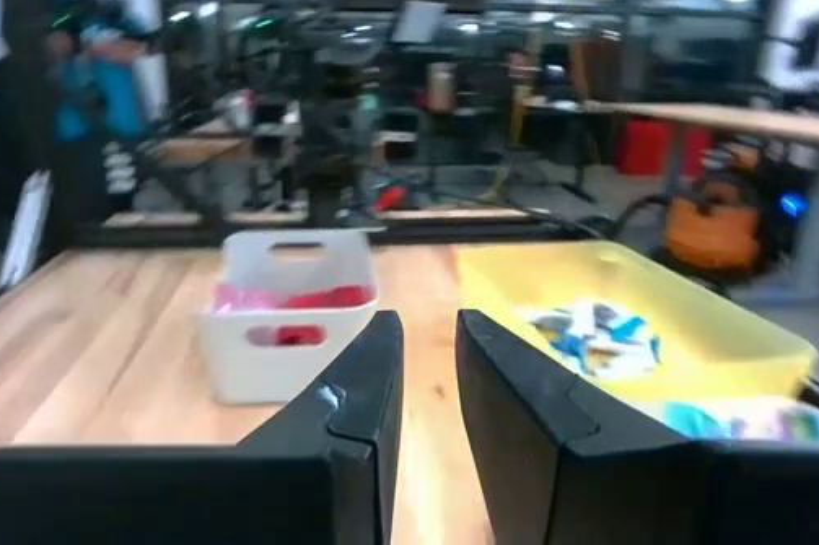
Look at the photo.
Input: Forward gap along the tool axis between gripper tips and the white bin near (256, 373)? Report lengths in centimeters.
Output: 23.7 cm
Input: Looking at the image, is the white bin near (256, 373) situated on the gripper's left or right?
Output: left
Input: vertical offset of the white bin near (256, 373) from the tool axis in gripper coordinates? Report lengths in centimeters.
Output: 16.9 cm down
